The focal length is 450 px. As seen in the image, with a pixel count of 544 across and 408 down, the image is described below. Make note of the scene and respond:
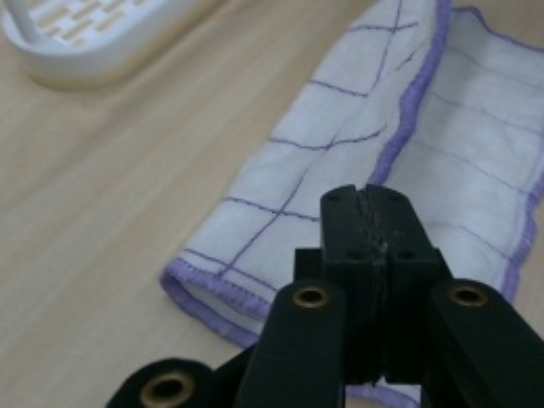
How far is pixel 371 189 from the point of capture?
123 mm

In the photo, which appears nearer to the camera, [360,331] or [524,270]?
[360,331]

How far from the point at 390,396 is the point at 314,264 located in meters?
0.100

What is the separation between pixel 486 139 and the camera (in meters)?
0.240

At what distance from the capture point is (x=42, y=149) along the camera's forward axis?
0.758ft

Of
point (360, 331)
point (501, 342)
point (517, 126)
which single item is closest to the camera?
point (501, 342)

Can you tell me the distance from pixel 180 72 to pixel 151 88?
0.021 m

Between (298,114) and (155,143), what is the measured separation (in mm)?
76

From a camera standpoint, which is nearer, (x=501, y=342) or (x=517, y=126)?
(x=501, y=342)

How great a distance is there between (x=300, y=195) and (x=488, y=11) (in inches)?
8.72

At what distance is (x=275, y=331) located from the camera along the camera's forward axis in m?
0.065

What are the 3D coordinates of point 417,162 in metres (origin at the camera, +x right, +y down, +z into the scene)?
(0.076, -0.022, 0.229)

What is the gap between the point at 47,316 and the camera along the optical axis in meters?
0.185

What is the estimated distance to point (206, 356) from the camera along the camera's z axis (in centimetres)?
17.6

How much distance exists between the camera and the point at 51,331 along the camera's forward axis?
0.182 meters

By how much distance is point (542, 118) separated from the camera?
0.251 metres

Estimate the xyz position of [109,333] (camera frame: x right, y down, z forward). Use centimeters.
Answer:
(-6.1, 4.9, 18.1)

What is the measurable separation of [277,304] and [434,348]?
0.027 m

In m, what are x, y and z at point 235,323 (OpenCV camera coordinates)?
(-0.014, 0.047, 0.183)

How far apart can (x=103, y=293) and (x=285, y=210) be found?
0.083 meters

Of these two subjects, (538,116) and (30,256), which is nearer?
(30,256)

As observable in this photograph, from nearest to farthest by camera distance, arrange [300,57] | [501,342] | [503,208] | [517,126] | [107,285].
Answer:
[501,342] → [107,285] → [503,208] → [517,126] → [300,57]

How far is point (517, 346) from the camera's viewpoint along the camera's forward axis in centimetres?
5.8
